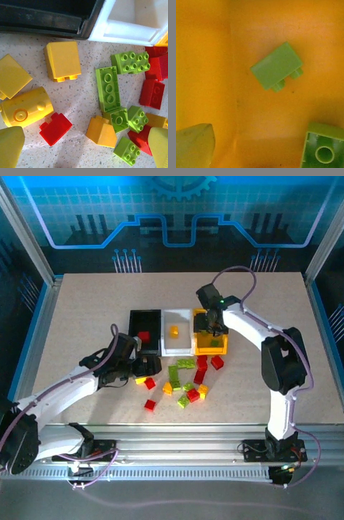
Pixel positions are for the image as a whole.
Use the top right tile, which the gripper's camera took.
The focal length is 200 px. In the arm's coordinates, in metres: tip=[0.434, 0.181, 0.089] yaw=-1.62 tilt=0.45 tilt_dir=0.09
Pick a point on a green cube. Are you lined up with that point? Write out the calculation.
Green cube: at (325, 154)
Going straight down, the gripper lands at: (289, 101)
Error right in the picture ≈ 0.028 m
Error up in the picture ≈ -0.036 m
Picture right, in the arm's axes = (cos(yaw), sin(yaw)) = (cos(-1.62), sin(-1.62)) = (-0.049, -0.999)
Picture up, in the arm's axes = (-sin(yaw), cos(yaw)) = (0.999, -0.049)
Move = error right × picture right + error up × picture up = 0.028 × (-0.049, -0.999) + (-0.036) × (0.999, -0.049) = (-0.037, -0.026) m
Goal = tip + move = (0.434, 0.181) + (-0.037, -0.026) = (0.397, 0.155) m
Distance to move = √((-0.037)² + (-0.026)²) = 0.045 m
Lined up (within 0.02 m)? 0.045 ≥ 0.02, so no
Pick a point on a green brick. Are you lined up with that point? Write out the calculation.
Green brick: at (276, 66)
Going straight down, the gripper lands at: (289, 101)
Error right in the picture ≈ -0.007 m
Error up in the picture ≈ 0.031 m
Picture right, in the arm's axes = (cos(yaw), sin(yaw)) = (cos(-1.62), sin(-1.62)) = (-0.049, -0.999)
Picture up, in the arm's axes = (-sin(yaw), cos(yaw)) = (0.999, -0.049)
Move = error right × picture right + error up × picture up = -0.007 × (-0.049, -0.999) + 0.031 × (0.999, -0.049) = (0.031, 0.005) m
Goal = tip + move = (0.434, 0.181) + (0.031, 0.005) = (0.465, 0.186) m
Distance to move = √(0.031² + 0.005²) = 0.031 m
Lined up (within 0.02 m)? 0.031 ≥ 0.02, so no
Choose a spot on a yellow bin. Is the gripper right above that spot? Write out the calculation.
Yellow bin: at (190, 64)
Going straight down, the gripper lands at: (289, 101)
Error right in the picture ≈ -0.050 m
Error up in the picture ≈ 0.033 m
Picture right, in the arm's axes = (cos(yaw), sin(yaw)) = (cos(-1.62), sin(-1.62)) = (-0.049, -0.999)
Picture up, in the arm's axes = (-sin(yaw), cos(yaw)) = (0.999, -0.049)
Move = error right × picture right + error up × picture up = -0.050 × (-0.049, -0.999) + 0.033 × (0.999, -0.049) = (0.035, 0.048) m
Goal = tip + move = (0.434, 0.181) + (0.035, 0.048) = (0.469, 0.229) m
Distance to move = √(0.035² + 0.048²) = 0.059 m
Lined up (within 0.02 m)? 0.059 ≥ 0.02, so no
